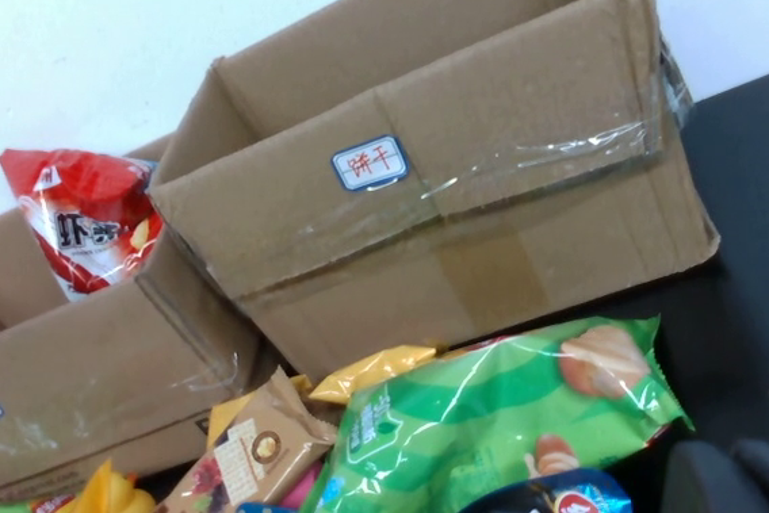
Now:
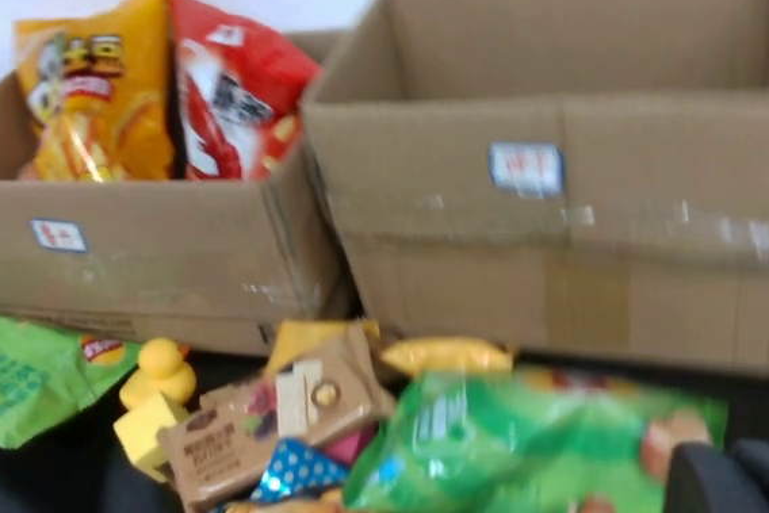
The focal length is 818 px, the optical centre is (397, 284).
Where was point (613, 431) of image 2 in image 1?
[532, 365]
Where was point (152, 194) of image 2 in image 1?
[36, 330]
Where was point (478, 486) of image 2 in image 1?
[427, 473]
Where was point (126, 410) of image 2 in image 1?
out of view
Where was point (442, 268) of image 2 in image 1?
[344, 295]
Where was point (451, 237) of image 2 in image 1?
[338, 260]
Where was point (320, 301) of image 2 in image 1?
[243, 373]
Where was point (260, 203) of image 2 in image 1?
[143, 297]
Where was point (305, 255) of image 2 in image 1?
[210, 333]
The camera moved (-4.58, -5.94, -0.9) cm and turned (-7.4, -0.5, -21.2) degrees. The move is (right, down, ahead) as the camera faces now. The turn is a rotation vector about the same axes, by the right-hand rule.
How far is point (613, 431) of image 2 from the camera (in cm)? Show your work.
Same point in image 1: (532, 365)
Lens distortion: small
With the camera's turn undone = (532, 365) rotated by (7.4, 0.5, 21.2) degrees = (519, 306)
Parallax in y = 306 − 431 = -125 px
Pixels from centre = 306 − 284 = 22 px
Depth = (focal length × move down − pixels from centre × move ahead) / parallax = (818 × (-5.94) − 22 × (-0.9)) / (-125) = (-4858.92 − (-19.8)) / (-125) = -4839.12 / (-125) = 38.7 cm
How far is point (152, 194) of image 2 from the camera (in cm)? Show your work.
Same point in image 1: (36, 330)
Lens distortion: small
With the camera's turn undone = (36, 330) rotated by (7.4, 0.5, 21.2) degrees = (68, 93)
Parallax in y = 93 − 194 = -101 px
Pixels from centre = 93 − 284 = -191 px
Depth = (focal length × move down − pixels from centre × move ahead) / parallax = (818 × (-5.94) − (-191) × (-0.9)) / (-101) = (-4858.92 − 171.9) / (-101) = -5030.82 / (-101) = 49.8 cm
